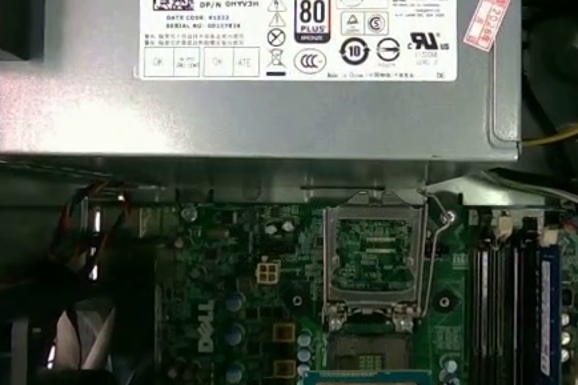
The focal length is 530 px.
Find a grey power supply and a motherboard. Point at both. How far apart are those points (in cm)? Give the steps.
Grey power supply: at (267, 19), depth ≈ 12.8 cm
Motherboard: at (314, 323), depth ≈ 26.8 cm
Gap across the image ≈ 10.5 cm
Depth gap = 26.8 - 12.8 = 14.0 cm
Total distance = sqrt(gap across the image^2 + depth gap^2) = sqrt(10.5^2 + 14.0^2) = 17.5 cm
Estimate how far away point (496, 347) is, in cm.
26.3
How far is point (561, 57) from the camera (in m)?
0.280
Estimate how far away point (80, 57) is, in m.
0.127
